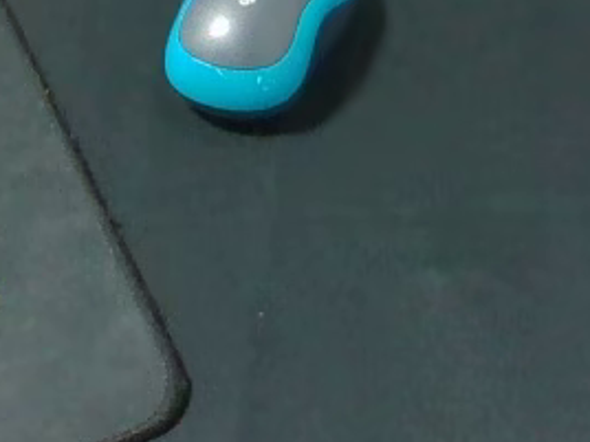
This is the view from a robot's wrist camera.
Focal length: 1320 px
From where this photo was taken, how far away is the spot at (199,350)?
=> 44.3 centimetres
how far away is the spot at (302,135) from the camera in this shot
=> 50.3 centimetres
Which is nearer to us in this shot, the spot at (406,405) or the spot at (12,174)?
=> the spot at (406,405)
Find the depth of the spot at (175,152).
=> 50.2 centimetres
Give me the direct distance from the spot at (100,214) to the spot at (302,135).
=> 8.1 centimetres
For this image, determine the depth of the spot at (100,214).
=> 48.4 centimetres
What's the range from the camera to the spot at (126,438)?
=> 42.4 centimetres
